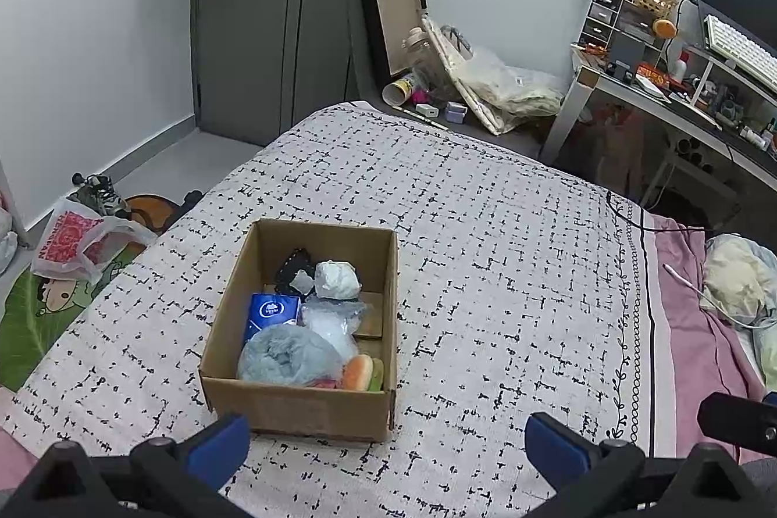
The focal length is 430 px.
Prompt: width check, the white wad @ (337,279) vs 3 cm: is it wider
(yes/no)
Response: Yes

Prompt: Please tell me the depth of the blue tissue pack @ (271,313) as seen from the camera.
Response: 43.3 cm

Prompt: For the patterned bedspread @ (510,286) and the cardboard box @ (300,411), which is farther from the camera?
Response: The patterned bedspread

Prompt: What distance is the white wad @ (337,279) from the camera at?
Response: 44.0 cm

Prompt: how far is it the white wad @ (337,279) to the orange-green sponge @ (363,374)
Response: 11.6 cm

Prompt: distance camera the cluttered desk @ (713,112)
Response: 79.4 cm

